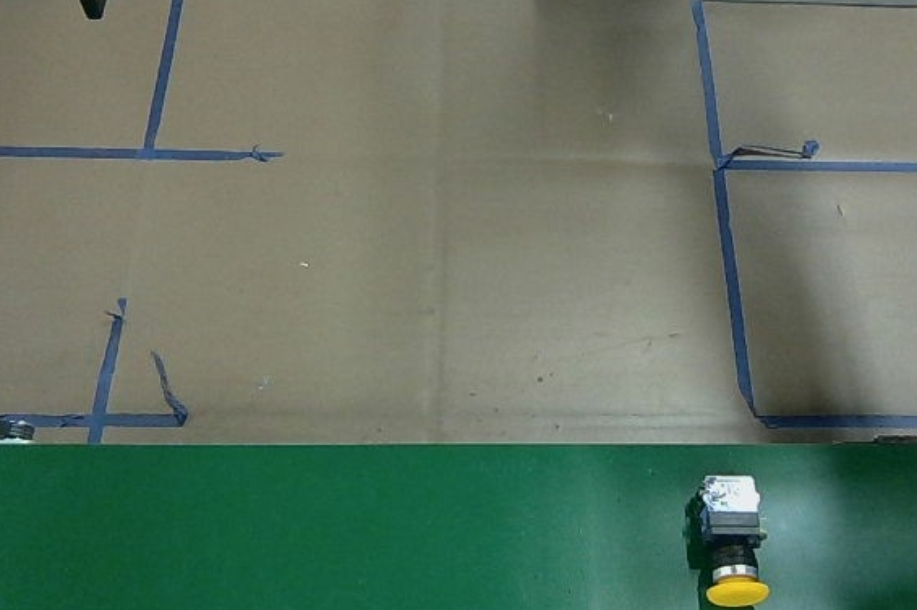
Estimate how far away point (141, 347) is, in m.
0.874
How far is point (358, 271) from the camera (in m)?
0.914
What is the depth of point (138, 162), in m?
0.954
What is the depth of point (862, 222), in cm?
96.1
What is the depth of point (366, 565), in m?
0.736
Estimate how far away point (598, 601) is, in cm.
72.6
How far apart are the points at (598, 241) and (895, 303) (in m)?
0.248
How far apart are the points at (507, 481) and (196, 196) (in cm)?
37.8
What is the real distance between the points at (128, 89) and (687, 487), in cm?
59.6
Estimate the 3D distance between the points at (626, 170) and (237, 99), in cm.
34.7
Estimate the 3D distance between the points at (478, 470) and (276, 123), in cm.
38.8
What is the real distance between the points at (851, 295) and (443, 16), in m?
0.446
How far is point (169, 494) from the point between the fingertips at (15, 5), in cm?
32.7
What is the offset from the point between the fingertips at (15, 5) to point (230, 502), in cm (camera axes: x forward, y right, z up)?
14.0, 7.9, -29.8
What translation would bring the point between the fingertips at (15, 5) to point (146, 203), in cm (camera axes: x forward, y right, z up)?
33.0, -4.1, -9.2
